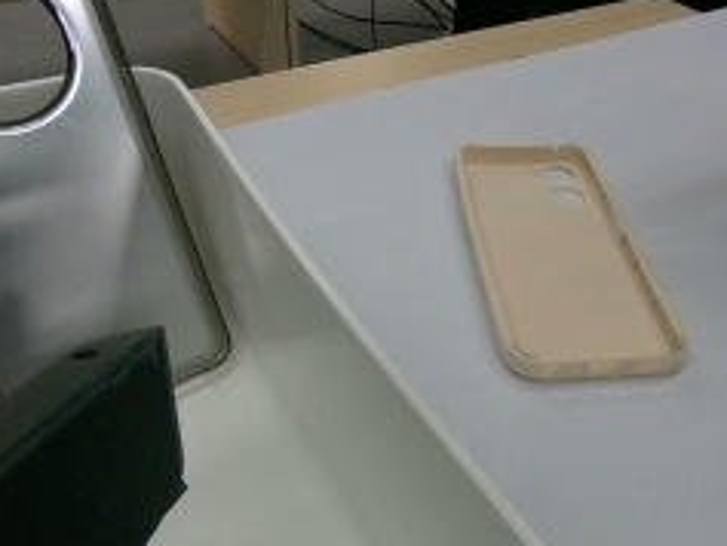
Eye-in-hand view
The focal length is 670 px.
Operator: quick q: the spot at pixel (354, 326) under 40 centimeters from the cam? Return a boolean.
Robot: true
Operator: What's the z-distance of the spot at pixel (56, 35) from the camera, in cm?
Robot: 222.4 centimeters
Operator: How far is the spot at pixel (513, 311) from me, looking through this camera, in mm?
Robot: 295 millimeters
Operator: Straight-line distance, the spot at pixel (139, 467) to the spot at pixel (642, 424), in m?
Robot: 0.217 meters
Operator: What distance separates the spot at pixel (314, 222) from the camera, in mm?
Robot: 346 millimeters
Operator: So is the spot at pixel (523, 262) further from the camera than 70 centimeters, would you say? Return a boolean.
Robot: false
